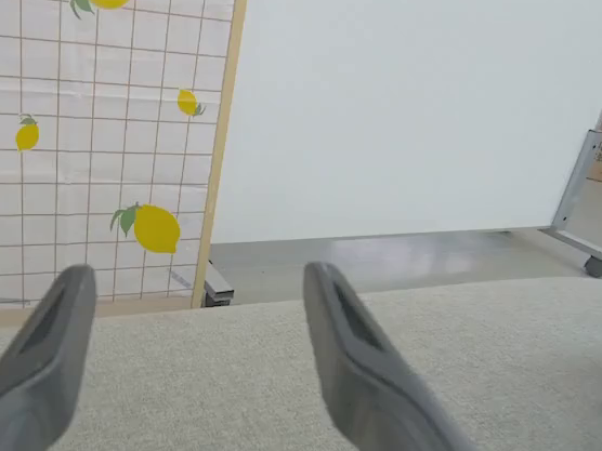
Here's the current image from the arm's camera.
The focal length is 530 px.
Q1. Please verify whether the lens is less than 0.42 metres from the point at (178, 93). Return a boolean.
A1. False

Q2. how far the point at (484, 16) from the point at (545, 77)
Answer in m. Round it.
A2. About 0.26 metres.

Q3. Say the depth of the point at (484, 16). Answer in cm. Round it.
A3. About 119 centimetres.

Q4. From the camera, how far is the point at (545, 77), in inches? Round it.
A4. About 53 inches.

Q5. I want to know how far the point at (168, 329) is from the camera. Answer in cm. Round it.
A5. About 33 centimetres.

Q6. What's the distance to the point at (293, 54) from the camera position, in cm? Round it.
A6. About 99 centimetres.

